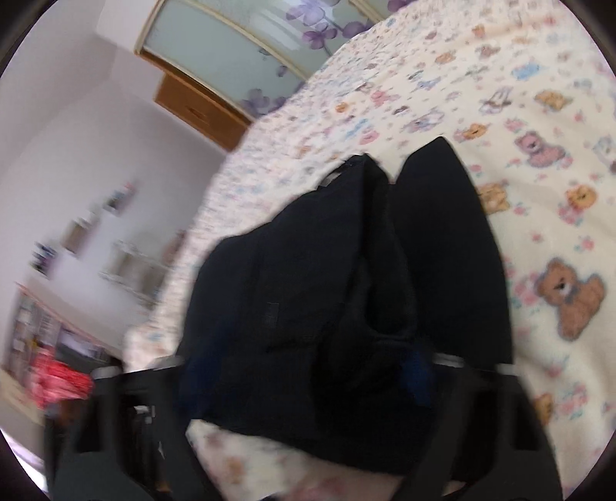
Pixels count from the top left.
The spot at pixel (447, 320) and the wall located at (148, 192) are 289.7 cm apart.
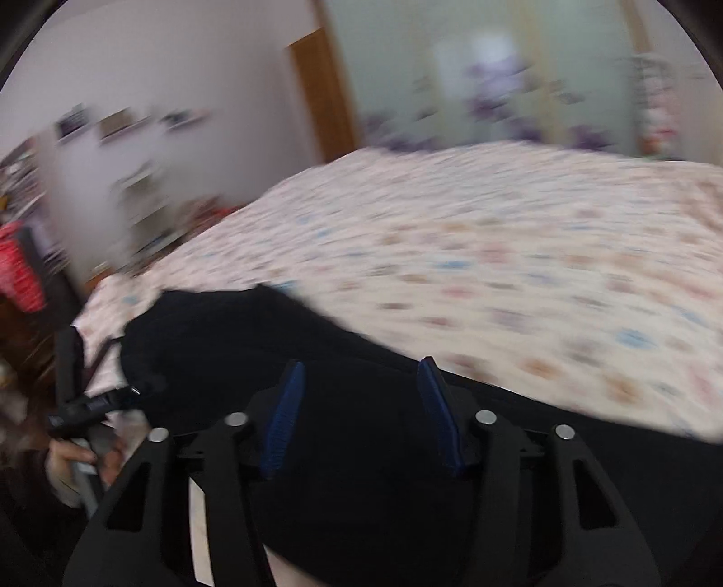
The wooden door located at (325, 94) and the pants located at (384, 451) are 338.5 cm apart.
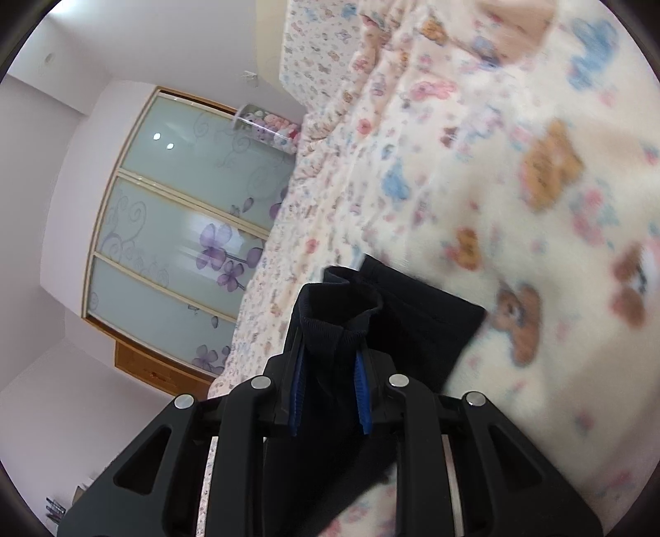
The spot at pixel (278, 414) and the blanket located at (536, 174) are 12.2 cm apart.
